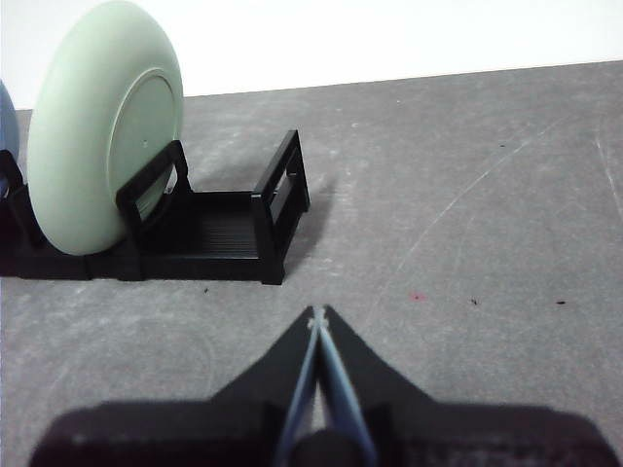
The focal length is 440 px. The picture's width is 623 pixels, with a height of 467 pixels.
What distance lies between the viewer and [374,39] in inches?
28.42

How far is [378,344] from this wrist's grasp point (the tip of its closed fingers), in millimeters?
154

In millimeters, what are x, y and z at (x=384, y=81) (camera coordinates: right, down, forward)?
(111, -254, 740)

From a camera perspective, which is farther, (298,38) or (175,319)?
(298,38)

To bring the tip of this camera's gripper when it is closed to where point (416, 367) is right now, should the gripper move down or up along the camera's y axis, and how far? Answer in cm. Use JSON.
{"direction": "down", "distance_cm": 5.4}

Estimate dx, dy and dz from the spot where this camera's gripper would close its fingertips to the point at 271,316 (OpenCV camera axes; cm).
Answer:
(-3.4, 3.4, 17.5)

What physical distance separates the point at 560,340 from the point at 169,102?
340mm

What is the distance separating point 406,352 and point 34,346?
0.258 metres

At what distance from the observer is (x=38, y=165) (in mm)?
263

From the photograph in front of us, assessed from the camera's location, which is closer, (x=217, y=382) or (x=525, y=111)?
(x=217, y=382)

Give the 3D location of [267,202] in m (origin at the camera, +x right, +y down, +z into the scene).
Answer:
(-0.037, -0.021, 0.310)

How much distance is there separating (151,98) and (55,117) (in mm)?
91

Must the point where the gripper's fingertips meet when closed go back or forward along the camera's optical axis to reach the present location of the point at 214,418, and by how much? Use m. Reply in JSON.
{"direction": "back", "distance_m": 0.079}

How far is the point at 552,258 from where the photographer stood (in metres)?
0.321

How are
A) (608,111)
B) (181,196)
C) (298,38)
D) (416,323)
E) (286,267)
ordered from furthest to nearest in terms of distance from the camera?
(298,38) > (608,111) > (181,196) > (286,267) > (416,323)

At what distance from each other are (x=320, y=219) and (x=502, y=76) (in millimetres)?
457

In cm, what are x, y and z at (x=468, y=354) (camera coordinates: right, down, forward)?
(8.9, 7.3, 26.2)

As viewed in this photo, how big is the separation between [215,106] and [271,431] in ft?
2.409

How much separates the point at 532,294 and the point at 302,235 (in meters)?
0.187

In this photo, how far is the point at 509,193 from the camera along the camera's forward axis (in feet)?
1.317

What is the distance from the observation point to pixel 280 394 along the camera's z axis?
8.0 cm

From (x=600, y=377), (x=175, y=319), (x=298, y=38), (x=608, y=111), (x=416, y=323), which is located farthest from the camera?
(x=298, y=38)

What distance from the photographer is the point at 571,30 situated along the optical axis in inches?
26.60

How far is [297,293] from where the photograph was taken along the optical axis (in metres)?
0.326

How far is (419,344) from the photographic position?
0.272 m

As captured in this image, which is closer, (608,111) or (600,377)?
(600,377)

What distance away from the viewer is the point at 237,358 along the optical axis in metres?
0.281
